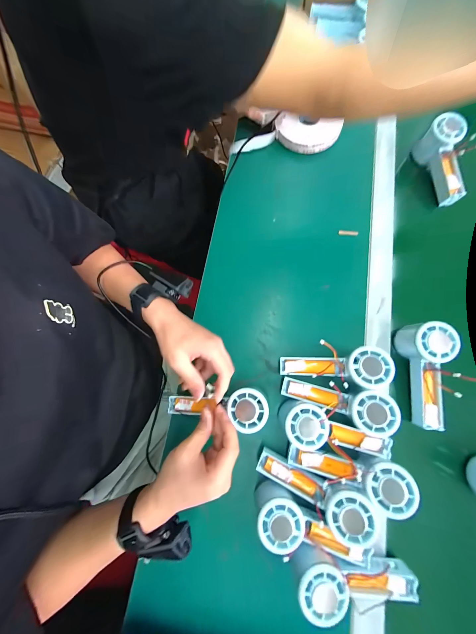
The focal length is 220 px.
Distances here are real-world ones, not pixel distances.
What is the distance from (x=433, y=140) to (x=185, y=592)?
0.88 metres

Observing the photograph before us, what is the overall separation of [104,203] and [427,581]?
1.57 metres

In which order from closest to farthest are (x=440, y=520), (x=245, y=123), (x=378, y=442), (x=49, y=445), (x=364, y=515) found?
(x=49, y=445)
(x=364, y=515)
(x=378, y=442)
(x=245, y=123)
(x=440, y=520)

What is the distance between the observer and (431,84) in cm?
23.6

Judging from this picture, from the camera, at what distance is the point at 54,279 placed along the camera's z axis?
22.8 cm

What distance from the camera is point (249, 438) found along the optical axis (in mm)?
353

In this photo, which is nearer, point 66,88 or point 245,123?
point 66,88

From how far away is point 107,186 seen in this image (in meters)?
0.46

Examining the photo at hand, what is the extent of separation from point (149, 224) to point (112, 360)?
348mm

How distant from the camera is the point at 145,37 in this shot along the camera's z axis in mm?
237

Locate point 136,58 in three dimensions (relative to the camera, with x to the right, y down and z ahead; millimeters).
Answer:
(-120, -306, 263)

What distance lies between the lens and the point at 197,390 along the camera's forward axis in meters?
0.29

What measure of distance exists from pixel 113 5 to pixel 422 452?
5.931 ft

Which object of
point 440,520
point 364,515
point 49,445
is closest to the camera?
point 49,445

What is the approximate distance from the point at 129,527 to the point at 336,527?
0.800 ft

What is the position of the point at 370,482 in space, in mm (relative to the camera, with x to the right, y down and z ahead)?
(166, 207, 277)

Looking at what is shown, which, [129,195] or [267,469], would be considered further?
[129,195]

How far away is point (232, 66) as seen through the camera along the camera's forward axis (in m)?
0.26

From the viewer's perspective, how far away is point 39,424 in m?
0.21

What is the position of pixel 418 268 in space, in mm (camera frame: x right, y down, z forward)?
(494, -132, 608)

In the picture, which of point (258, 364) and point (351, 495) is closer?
point (351, 495)

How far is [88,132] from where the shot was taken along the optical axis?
0.38m

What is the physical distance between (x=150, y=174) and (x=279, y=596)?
30.14 inches
